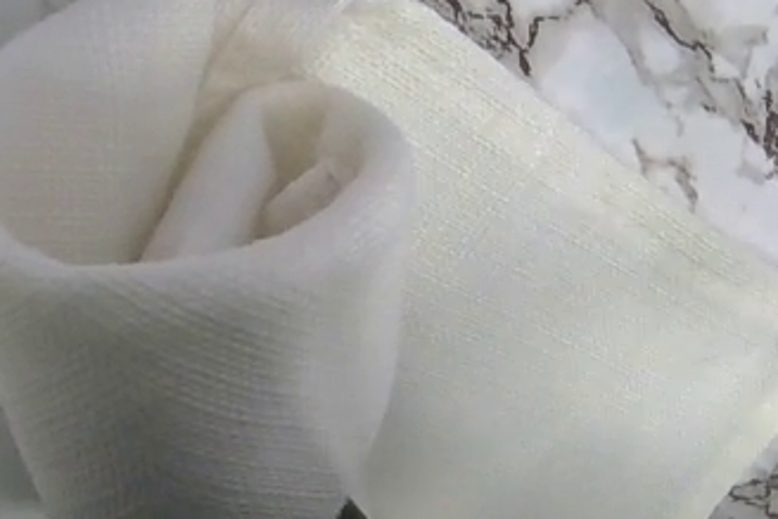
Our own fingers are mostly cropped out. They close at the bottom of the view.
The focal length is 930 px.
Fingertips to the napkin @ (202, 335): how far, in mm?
approx. 66 millimetres
